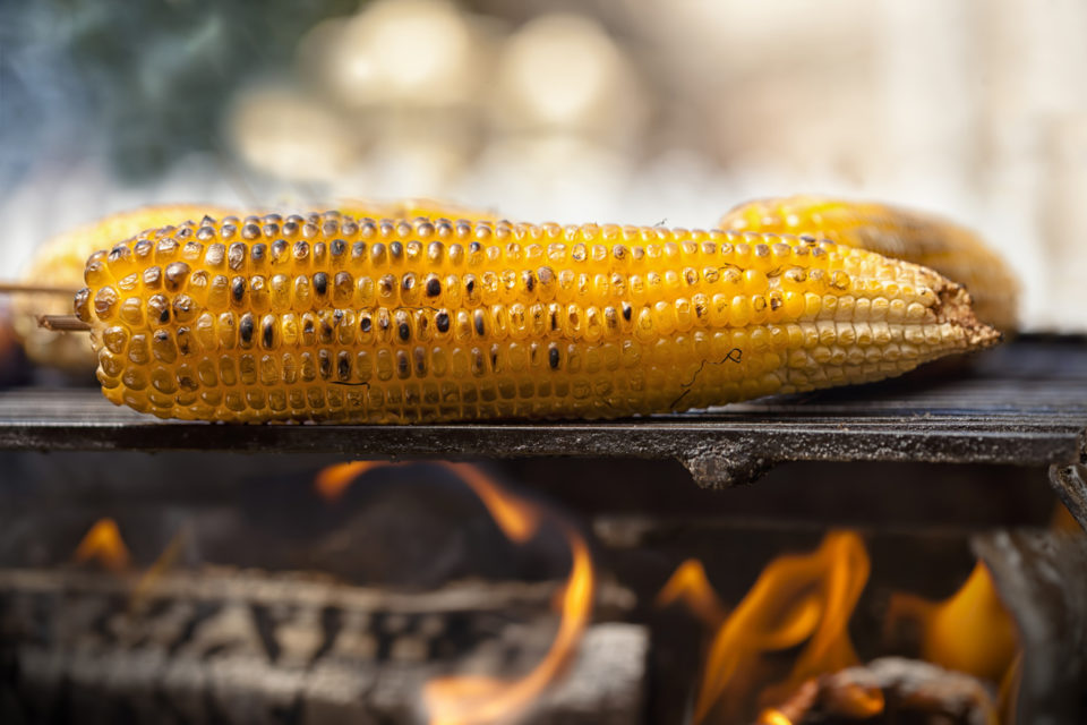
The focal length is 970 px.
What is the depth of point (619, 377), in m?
0.202
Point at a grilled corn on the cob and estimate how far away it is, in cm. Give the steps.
Location: (497, 321)
Endpoints: (83, 314), (986, 327)
Size in the image = √((986 − 83)² + (327 − 314)²) = 903 px
True size ≈ 18.5 cm
Distance from the camera = focal length × true size ÷ size in the image = 970 × 18.5 ÷ 903 = 19.9 cm
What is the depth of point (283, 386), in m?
0.197
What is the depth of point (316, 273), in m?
0.195
